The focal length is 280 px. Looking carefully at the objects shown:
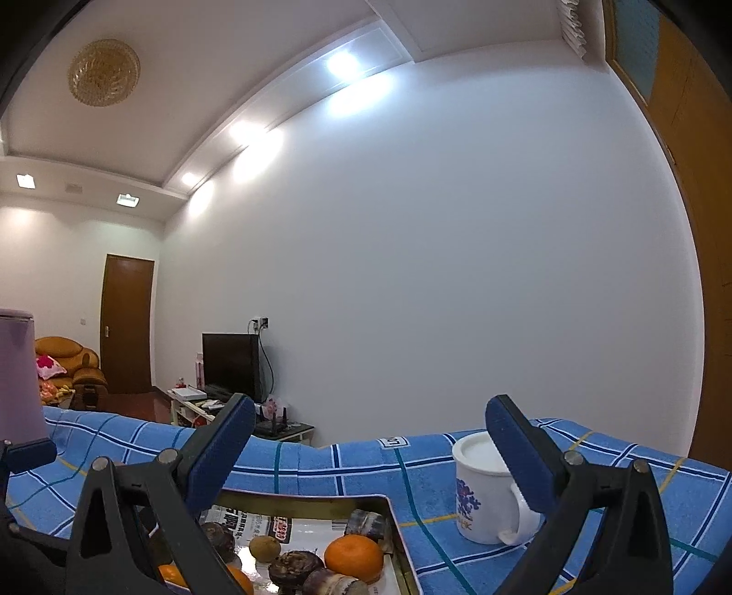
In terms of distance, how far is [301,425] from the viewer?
153.5 cm

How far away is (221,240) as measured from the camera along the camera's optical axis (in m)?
2.299

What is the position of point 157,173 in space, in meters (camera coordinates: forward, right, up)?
(2.472, -2.710, 1.817)

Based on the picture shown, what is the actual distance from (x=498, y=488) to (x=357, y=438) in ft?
4.310

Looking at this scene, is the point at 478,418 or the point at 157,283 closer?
the point at 478,418

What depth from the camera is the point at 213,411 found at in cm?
160.7

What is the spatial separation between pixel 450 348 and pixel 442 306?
0.609ft

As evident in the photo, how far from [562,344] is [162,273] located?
15.027 ft

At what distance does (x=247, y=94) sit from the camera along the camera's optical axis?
1.704m

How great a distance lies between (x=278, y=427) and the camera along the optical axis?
1.383 m

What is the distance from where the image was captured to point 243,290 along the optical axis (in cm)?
201.2

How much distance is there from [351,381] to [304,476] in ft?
3.777

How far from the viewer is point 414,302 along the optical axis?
1278 millimetres

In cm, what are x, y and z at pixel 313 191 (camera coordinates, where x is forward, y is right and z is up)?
(168.9, -36.8, 81.1)

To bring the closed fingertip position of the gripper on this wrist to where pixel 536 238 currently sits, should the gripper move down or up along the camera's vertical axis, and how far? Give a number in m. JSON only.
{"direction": "up", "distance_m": 0.357}

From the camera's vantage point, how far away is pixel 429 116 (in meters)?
1.274

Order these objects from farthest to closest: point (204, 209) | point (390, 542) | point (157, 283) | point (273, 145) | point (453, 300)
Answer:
point (157, 283) → point (204, 209) → point (273, 145) → point (453, 300) → point (390, 542)

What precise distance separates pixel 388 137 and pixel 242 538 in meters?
1.769

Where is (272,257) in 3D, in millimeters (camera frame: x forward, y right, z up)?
(1841, -671, 399)

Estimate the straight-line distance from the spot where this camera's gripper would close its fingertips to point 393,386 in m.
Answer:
1.220

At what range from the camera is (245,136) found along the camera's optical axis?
2170 millimetres

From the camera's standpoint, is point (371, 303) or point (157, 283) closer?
point (371, 303)

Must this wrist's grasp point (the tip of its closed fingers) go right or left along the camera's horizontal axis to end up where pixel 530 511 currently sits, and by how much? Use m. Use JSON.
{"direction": "right", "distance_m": 0.126}

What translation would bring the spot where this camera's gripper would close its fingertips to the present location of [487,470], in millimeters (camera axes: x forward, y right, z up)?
(63, 96, -92)

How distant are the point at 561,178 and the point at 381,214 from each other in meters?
0.926

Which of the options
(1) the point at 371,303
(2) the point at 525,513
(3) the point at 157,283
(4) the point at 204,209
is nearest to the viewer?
(2) the point at 525,513

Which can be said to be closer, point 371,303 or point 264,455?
point 264,455
